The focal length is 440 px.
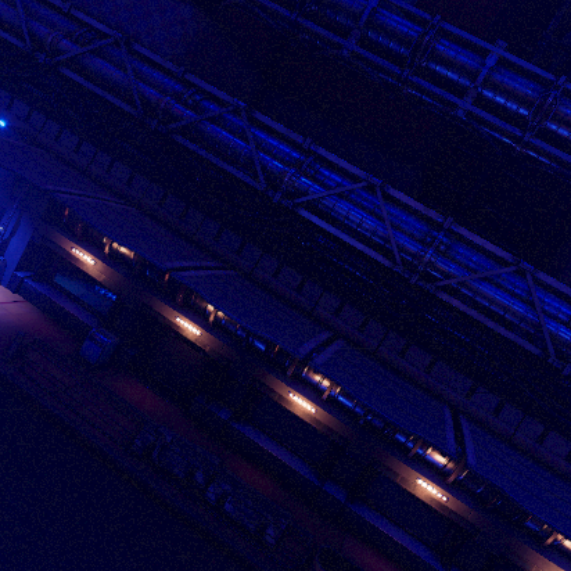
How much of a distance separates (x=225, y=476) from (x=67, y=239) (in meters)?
11.1

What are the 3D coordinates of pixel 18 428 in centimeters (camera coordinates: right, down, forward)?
(-702, 383, 1308)

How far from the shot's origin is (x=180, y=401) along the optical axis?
694 inches

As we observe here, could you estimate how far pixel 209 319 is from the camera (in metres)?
16.8

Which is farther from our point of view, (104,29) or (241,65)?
(241,65)

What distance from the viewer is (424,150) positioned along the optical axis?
27.5 m

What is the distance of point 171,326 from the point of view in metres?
17.2

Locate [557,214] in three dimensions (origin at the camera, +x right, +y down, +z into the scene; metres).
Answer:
(20.20, -5.30, 30.31)

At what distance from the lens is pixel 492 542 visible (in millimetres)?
13689

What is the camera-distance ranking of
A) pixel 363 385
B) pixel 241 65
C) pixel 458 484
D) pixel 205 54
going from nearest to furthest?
pixel 363 385, pixel 458 484, pixel 205 54, pixel 241 65

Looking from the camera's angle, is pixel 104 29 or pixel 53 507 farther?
pixel 104 29

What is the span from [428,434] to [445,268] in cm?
486

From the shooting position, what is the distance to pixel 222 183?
16474 mm

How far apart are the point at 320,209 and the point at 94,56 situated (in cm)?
977

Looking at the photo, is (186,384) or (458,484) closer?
(458,484)

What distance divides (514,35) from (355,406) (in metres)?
35.4

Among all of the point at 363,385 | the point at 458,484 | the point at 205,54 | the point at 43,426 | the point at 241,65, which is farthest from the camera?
the point at 241,65

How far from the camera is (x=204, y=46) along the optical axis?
2137 centimetres

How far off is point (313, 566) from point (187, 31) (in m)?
21.5

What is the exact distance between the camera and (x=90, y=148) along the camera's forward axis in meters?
18.0

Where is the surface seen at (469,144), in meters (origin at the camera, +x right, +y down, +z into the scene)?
(14.85, -11.34, 33.76)

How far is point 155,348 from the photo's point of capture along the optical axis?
18.1m

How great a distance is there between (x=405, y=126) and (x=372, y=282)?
1393 cm
